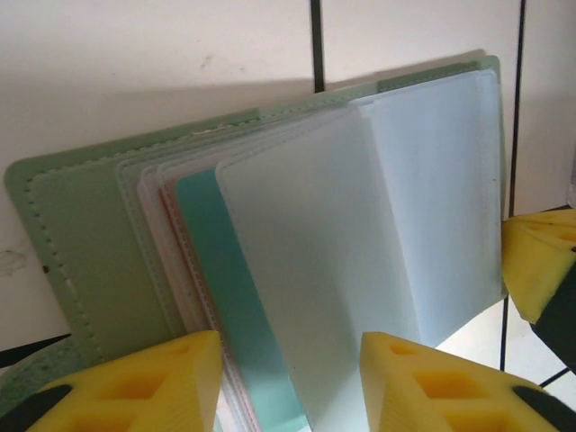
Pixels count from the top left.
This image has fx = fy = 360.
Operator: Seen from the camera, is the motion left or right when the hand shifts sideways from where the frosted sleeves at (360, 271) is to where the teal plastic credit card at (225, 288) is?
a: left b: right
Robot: a
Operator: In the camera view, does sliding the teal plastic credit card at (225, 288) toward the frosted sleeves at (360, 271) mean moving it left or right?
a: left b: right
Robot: b
